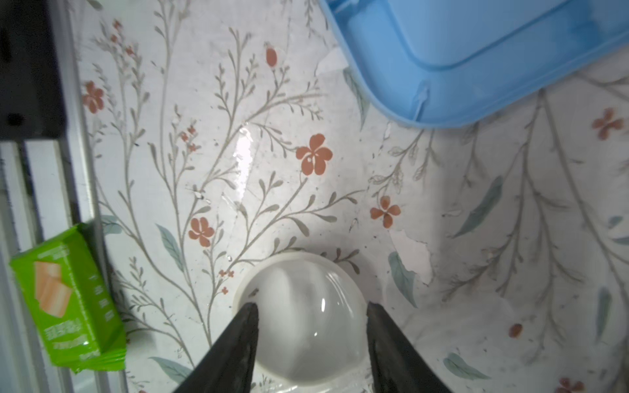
Operator: You're trying to reach the blue lid at (446, 60). Move left or right?
Robot: Right.
Operator: Distance from the jaw tips to the small round white ceramic dish at (309, 299) along the approach axis?
Robot: 1.7 cm.
Operator: In gripper-forward terms, how far away is the blue lid at (446, 60) from the tips?
Robot: 4.8 cm.
Operator: up or down, tool frame, gripper line to the blue lid at (446, 60), how far
Robot: 9.2 cm up.
